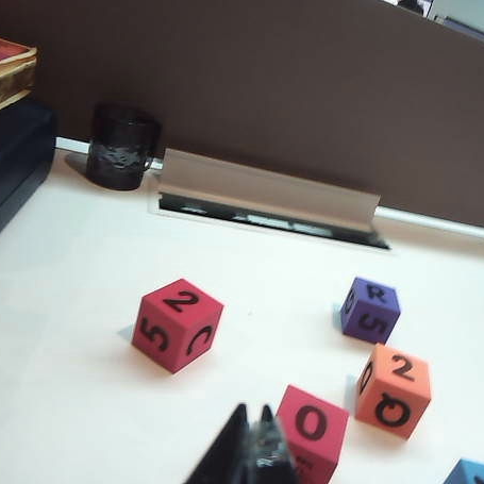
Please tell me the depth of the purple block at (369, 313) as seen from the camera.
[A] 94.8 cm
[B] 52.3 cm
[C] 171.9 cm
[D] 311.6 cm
[B]
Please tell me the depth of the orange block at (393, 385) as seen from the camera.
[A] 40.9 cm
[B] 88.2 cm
[A]
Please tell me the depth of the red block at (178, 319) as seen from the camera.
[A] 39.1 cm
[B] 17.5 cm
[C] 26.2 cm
[A]
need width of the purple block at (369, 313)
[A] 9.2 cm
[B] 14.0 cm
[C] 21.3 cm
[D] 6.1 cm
[D]
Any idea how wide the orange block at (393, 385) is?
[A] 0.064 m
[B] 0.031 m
[A]
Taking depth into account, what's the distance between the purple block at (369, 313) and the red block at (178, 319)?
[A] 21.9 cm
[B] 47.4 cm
[A]
